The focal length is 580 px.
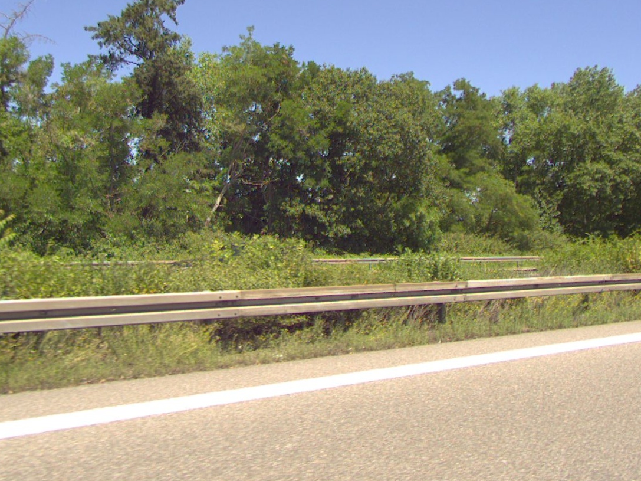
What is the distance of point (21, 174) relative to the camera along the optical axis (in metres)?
28.0

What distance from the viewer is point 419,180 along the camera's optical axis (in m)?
44.6

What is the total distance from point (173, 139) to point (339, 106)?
39.5 feet

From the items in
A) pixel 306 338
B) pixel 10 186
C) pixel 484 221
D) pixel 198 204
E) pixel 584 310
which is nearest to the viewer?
pixel 306 338

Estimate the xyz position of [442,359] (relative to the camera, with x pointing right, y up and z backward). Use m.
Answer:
(1.31, -1.25, -6.71)

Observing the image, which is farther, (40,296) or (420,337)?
(420,337)

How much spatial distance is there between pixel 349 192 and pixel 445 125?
2283 centimetres

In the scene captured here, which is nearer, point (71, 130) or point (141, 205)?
point (71, 130)

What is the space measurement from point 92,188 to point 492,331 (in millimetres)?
27540

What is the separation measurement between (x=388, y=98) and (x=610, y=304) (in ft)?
101

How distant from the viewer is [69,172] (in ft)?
103

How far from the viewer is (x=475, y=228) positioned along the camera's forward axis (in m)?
55.9

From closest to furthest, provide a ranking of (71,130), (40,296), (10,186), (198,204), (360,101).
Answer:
(40,296) → (10,186) → (71,130) → (198,204) → (360,101)

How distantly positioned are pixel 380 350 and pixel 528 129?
58933mm

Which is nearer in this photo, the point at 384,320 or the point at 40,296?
the point at 40,296

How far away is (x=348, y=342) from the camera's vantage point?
7.21 m

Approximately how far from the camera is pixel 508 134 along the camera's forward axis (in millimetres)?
74652

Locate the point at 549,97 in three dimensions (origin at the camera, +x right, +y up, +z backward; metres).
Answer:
(26.86, 16.39, -73.52)

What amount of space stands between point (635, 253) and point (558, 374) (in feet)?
26.5

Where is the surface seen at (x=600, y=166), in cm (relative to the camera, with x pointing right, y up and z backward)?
(2484, 651, -5656)

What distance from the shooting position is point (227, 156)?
38839mm

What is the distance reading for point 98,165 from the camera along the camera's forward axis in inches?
1304

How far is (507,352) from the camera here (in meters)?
7.29
